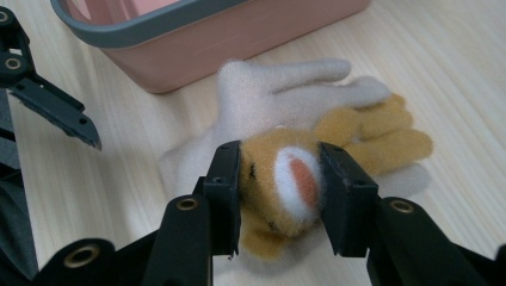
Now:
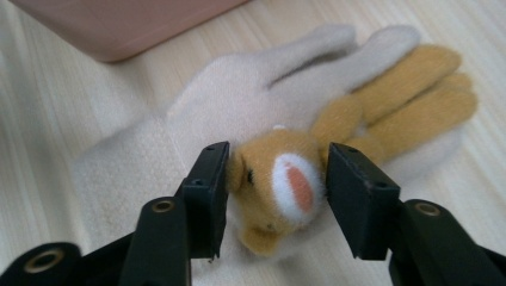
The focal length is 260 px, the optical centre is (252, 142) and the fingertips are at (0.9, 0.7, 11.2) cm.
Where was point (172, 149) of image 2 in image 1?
[200, 163]
